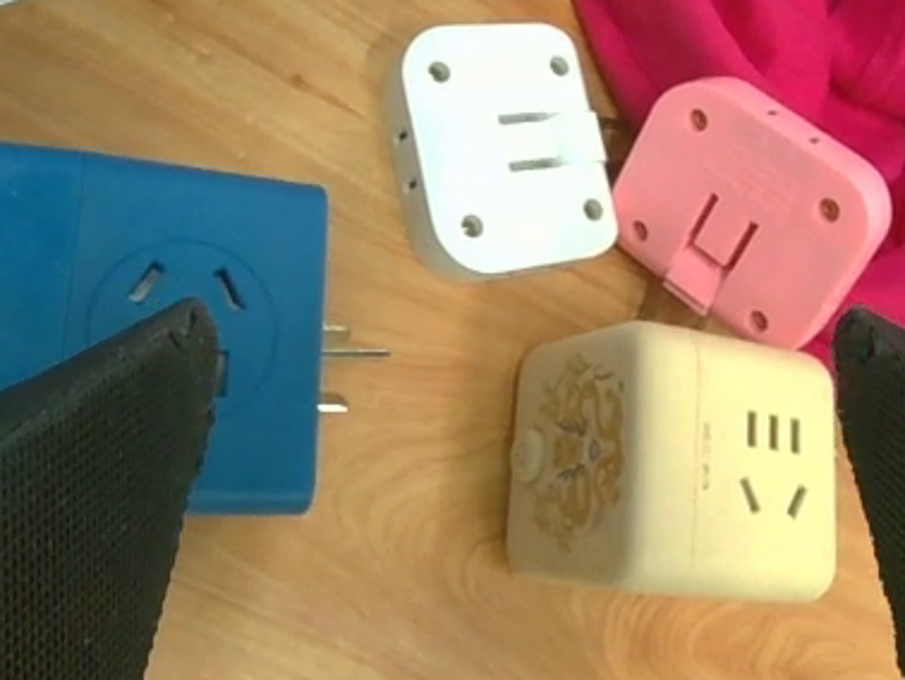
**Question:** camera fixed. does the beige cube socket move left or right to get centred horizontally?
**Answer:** left

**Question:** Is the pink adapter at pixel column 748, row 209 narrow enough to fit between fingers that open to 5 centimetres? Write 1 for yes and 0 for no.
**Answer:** 0

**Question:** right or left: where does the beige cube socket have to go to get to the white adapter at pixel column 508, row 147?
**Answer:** left

